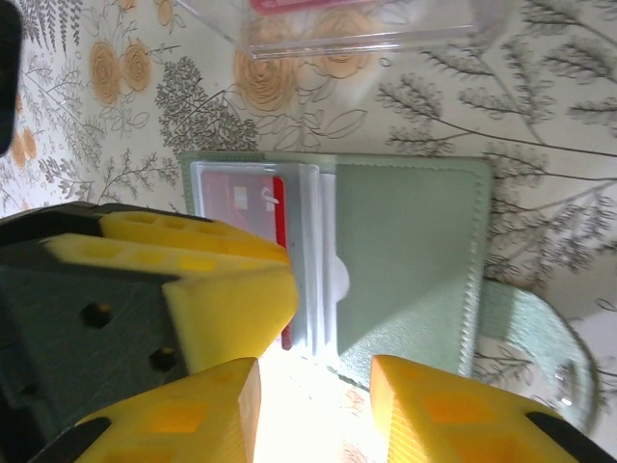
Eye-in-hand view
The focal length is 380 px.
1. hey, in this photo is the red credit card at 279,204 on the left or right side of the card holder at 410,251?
left
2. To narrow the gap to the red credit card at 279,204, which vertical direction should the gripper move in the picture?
up
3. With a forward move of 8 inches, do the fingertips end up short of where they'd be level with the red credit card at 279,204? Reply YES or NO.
NO
